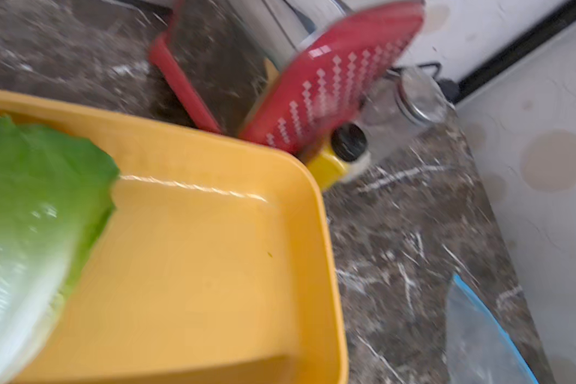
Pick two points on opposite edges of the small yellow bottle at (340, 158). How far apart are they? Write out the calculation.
Physical size ≈ 4.4 cm
Opposite edges: (324, 139), (350, 170)
Size in pixels = √((350 − 324)² + (170 − 139)²) = 40 px
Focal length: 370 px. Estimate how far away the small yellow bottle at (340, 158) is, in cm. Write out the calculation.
Depth = focal length × physical size ÷ size in pixels = 370 × 4.4 ÷ 40 = 40.7 cm
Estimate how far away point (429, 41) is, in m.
0.675
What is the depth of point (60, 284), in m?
0.251
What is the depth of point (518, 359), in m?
0.570
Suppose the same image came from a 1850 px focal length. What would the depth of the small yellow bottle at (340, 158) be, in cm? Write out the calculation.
Depth = focal length × physical size ÷ size in pixels = 1850 × 4.4 ÷ 40 = 203.5 cm
